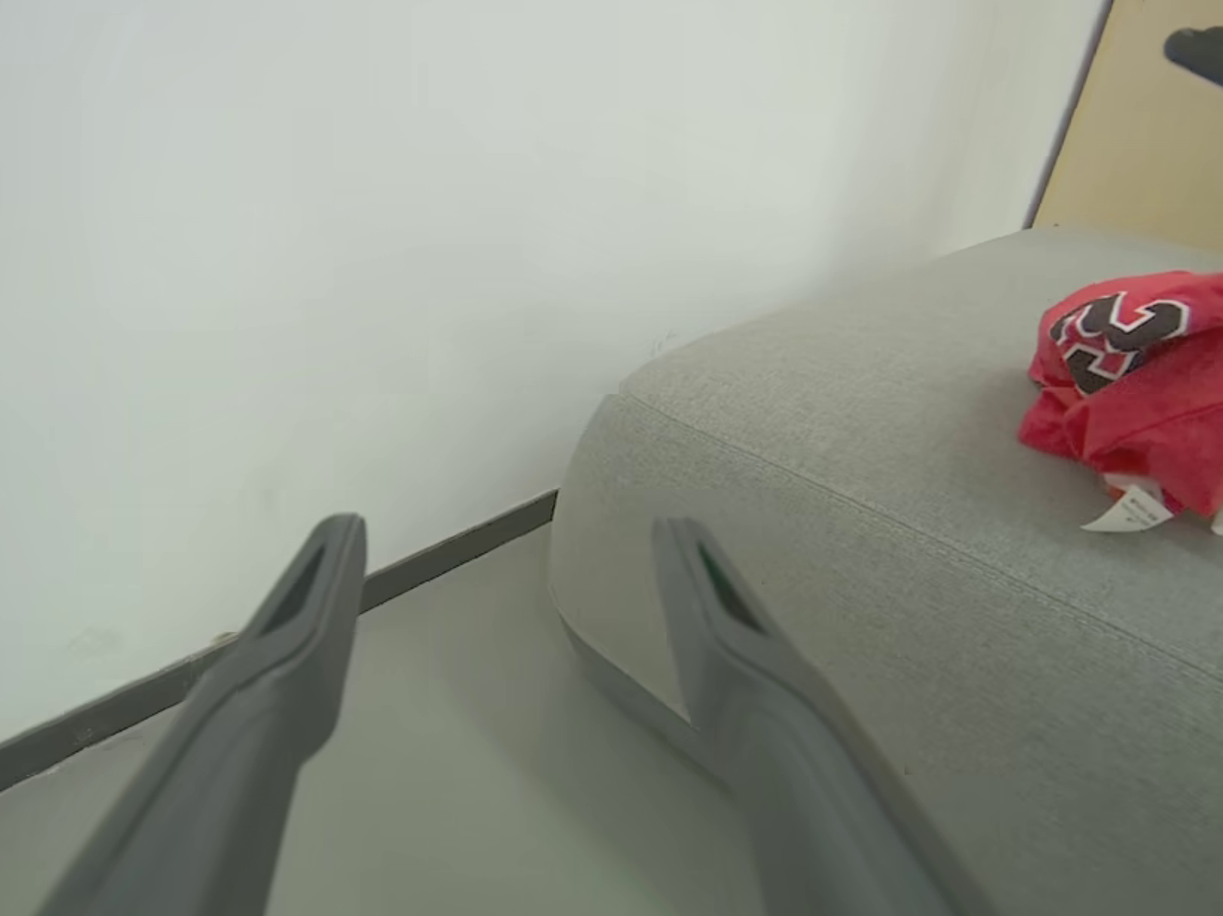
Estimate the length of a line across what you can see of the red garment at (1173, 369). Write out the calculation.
Physical size ≈ 11.7 cm
Opposite edges: (1173, 272), (1173, 501)
Size in pixels = 501 - 272 = 229 px
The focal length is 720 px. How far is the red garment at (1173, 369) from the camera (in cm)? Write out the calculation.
Depth = focal length × physical size / size in pixels = 720 × 11.7 / 229 = 36.8 cm
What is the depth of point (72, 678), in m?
0.645
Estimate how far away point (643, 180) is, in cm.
83.9
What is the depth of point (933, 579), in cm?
41.5
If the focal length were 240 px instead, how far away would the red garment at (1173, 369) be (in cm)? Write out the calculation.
Depth = focal length × physical size / size in pixels = 240 × 11.7 / 229 = 12.3 cm
